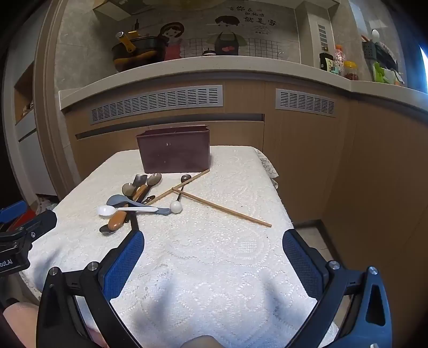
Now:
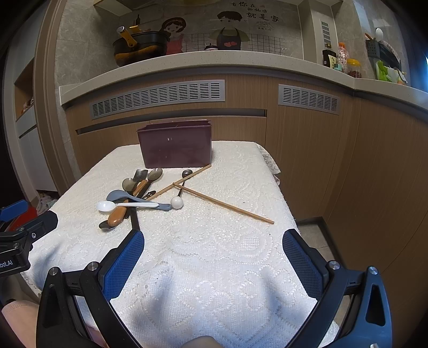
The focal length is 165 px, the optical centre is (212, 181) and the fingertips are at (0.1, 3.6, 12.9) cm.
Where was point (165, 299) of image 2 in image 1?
[164, 300]
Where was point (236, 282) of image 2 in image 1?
[234, 284]
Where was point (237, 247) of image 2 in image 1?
[235, 250]
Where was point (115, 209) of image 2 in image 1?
[115, 213]
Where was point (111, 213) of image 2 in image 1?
[111, 217]
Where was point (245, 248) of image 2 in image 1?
[243, 251]
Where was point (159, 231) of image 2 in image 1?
[159, 235]
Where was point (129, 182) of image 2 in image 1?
[129, 187]
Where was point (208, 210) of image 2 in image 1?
[206, 214]
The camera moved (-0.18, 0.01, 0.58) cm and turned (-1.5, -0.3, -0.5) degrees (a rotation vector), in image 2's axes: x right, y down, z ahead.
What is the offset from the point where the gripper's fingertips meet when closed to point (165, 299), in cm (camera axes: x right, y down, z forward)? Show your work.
In image 1: (164, 300)
Lens distortion: too large to triangulate
Estimated depth ≈ 14.1 cm
Right of the camera ≈ -5.2 cm
Down from the camera ≈ 12.8 cm
From the fingertips = (right, down, depth) - fingertips = (-5.2, 12.8, 14.1) - (0.1, 3.6, 12.9) = (-5.3, 9.2, 1.2) cm
Between the fingers? no
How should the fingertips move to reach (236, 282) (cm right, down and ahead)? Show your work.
In image 1: (234, 284)
Lens distortion: too large to triangulate
Estimated depth ≈ 16.0 cm
Right of the camera ≈ 2.7 cm
Down from the camera ≈ 11.4 cm
From the fingertips = (right, down, depth) - fingertips = (2.7, 11.4, 16.0) - (0.1, 3.6, 12.9) = (2.6, 7.8, 3.1) cm
Between the fingers? no
